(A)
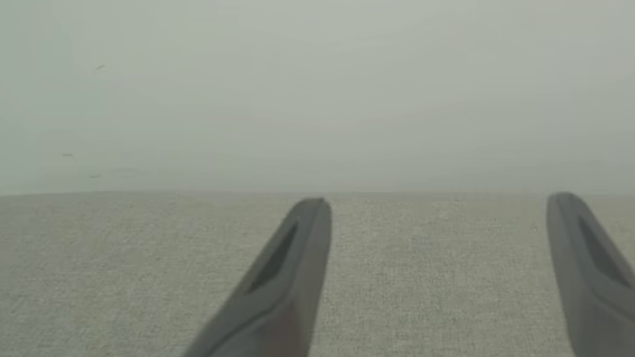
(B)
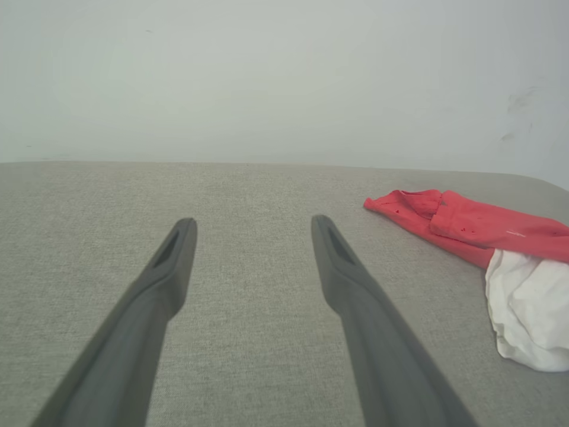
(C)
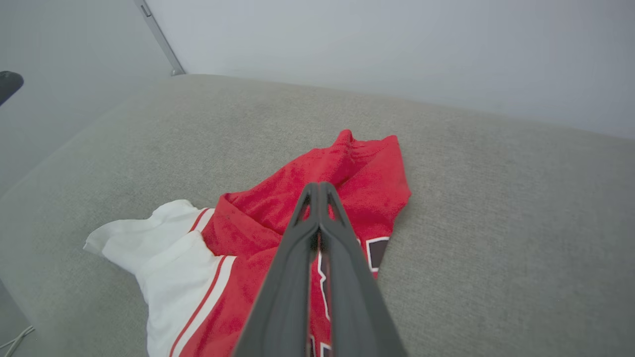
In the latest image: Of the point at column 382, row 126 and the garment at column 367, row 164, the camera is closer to the garment at column 367, row 164.
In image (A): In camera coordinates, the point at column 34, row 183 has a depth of 30.6 in.
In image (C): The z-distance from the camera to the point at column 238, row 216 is 8.8 in.
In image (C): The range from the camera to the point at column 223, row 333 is 6.7 in.
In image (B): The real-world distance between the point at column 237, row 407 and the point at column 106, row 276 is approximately 5.9 in.
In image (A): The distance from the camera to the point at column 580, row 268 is 3.1 in.
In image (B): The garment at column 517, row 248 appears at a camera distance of 11.2 in.
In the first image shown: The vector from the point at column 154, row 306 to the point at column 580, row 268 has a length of 12.8 in.
